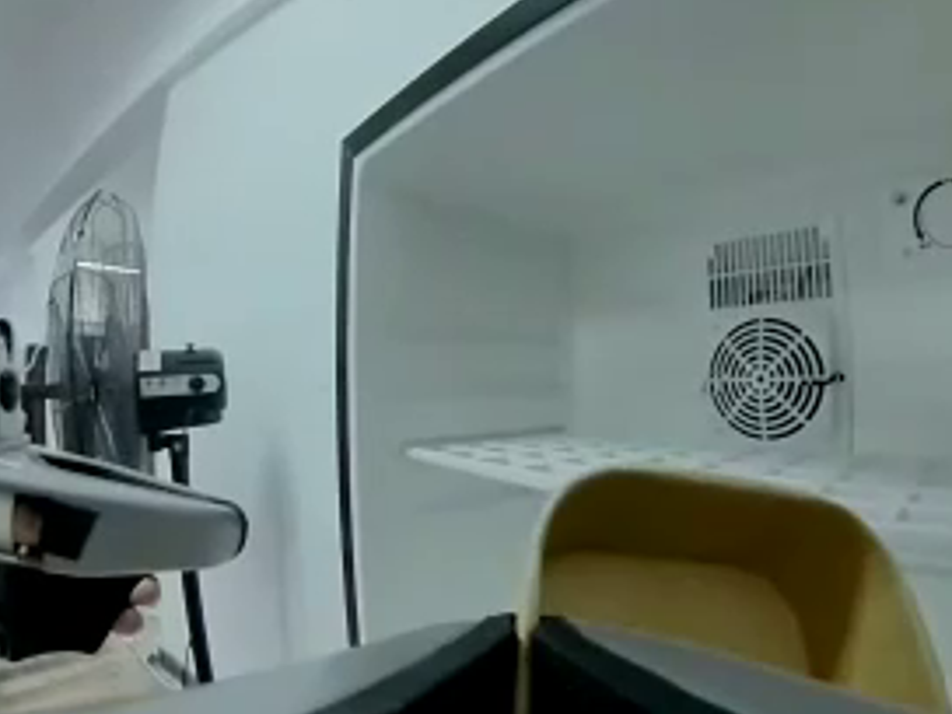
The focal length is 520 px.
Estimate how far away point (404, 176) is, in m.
0.334
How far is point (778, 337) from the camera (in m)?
0.326
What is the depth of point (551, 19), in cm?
19.2
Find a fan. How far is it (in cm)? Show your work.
Position in the image: (771, 379)
Opposite edges: (724, 336), (811, 422)
Size in pixels = √((811 - 724)² + (422 - 336)²) = 122 px
Real size ≈ 8.2 cm
Depth = focal length × real size / size in pixels = 520 × 8.2 / 122 = 35.0 cm
